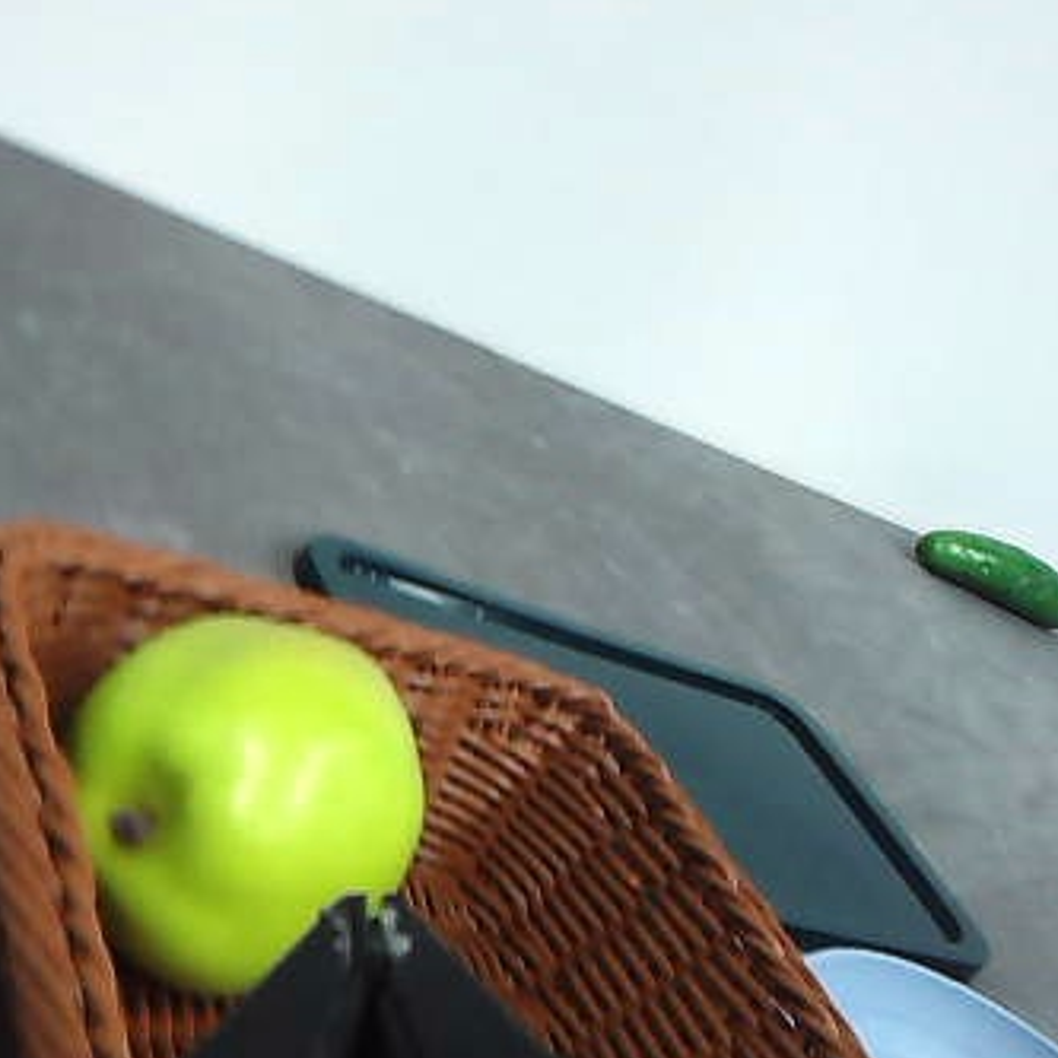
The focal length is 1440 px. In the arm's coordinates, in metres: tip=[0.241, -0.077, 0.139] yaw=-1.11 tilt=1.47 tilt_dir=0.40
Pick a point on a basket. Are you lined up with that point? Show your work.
Basket: at (602, 878)
Going straight down, the gripper lands: below the image
Gap right in the image ≈ 0.118 m
Gap up in the image ≈ 0.192 m
Image right, in the arm's axes = (cos(yaw), sin(yaw)) = (cos(-1.11), sin(-1.11)) = (0.445, -0.896)
Image up, in the arm's axes = (-sin(yaw), cos(yaw)) = (0.896, 0.445)
Move = gap right × image right + gap up × image up = 0.118 × (0.445, -0.896) + 0.192 × (0.896, 0.445) = (0.225, -0.020) m
New position = tip + move = (0.241, -0.077) + (0.225, -0.020) = (0.466, -0.097) m
Distance to move = √(0.225² + (-0.020)²) = 0.226 m
Lined up (within 0.02 m)? 0.226 ≥ 0.02, so no
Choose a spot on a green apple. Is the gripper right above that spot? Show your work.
Green apple: at (246, 795)
Going straight down, the gripper lands: below the image
Gap right in the image ≈ 0.008 m
Gap up in the image ≈ 0.106 m
Image right, in the arm's axes = (cos(yaw), sin(yaw)) = (cos(-1.11), sin(-1.11)) = (0.445, -0.896)
Image up, in the arm's axes = (-sin(yaw), cos(yaw)) = (0.896, 0.445)
Move = gap right × image right + gap up × image up = 0.008 × (0.445, -0.896) + 0.106 × (0.896, 0.445) = (0.099, 0.040) m
New position = tip + move = (0.241, -0.077) + (0.099, 0.040) = (0.340, -0.037) m
Distance to move = √(0.099² + 0.040²) = 0.107 m
Lined up (within 0.02 m)? 0.107 ≥ 0.02, so no
